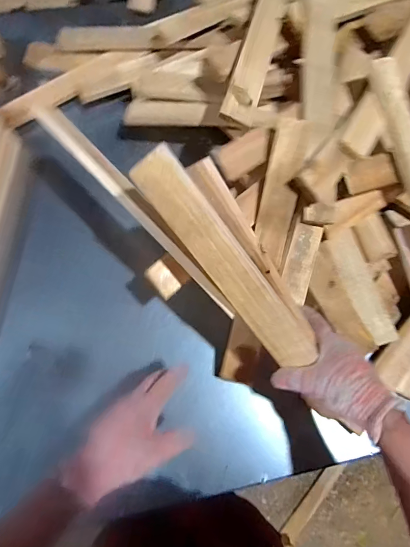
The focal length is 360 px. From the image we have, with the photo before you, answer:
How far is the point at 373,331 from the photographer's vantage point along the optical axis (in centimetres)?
57.2

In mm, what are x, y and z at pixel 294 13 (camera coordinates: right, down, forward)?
(149, -428, 561)

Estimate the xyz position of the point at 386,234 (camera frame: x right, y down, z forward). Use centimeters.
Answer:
(30.9, -6.6, 58.2)

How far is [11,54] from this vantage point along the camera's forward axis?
745 millimetres

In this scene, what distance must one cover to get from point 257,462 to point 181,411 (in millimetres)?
145

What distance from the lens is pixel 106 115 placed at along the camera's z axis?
28.55 inches

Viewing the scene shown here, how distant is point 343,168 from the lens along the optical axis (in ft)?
1.70

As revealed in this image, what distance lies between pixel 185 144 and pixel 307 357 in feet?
1.56

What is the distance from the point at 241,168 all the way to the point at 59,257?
14.52 inches

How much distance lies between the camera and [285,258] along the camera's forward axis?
1.696 feet

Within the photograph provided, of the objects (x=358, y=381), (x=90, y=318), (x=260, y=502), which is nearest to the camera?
(x=358, y=381)

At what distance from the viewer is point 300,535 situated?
1.24m

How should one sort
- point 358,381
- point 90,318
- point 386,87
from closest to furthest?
point 358,381, point 386,87, point 90,318

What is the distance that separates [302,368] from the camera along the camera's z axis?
0.43 m

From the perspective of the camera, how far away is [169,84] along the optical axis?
644mm

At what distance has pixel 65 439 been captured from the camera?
0.58 meters

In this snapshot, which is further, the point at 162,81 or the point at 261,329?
the point at 162,81

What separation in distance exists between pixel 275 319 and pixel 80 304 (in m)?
0.37

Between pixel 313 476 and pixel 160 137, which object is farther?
pixel 313 476

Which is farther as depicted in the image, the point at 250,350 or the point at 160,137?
the point at 160,137

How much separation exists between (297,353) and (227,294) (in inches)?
4.44

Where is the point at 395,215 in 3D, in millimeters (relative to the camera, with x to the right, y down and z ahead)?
(363, -111, 651)

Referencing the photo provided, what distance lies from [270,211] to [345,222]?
0.16 m
